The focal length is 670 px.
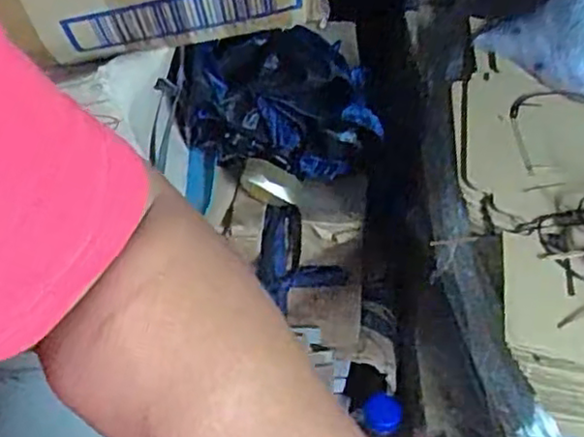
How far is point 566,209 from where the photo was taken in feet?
1.460

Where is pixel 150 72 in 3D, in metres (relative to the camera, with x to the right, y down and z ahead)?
(-0.105, -0.108, 0.485)

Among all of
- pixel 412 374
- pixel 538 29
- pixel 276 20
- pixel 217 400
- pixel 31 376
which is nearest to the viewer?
pixel 217 400

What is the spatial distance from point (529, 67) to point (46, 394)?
16.74 inches

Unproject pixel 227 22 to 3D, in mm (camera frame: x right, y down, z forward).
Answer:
(-45, -135, 455)

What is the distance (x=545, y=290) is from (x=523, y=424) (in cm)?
7.5

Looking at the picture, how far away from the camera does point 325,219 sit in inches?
21.54

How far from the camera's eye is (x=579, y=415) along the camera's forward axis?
378 millimetres

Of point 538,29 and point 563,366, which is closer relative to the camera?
point 563,366

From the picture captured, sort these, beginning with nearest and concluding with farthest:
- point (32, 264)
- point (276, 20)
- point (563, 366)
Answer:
point (32, 264), point (563, 366), point (276, 20)

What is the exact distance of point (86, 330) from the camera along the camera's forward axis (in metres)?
0.251

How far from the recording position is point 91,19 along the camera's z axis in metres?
0.428

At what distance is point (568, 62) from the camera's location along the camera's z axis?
1.703ft

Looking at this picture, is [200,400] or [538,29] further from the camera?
[538,29]

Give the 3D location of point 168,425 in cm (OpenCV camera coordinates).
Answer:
(-4.3, 7.1, 23.6)

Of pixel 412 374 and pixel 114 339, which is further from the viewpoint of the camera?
pixel 412 374

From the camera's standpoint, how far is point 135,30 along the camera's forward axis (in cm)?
44.6

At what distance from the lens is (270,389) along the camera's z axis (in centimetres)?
23.9

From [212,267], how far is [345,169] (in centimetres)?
32.4

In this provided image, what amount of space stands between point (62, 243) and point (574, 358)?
28.1 cm

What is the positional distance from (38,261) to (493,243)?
301mm

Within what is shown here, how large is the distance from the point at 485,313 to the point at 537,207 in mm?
81

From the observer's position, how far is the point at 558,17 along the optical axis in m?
0.528
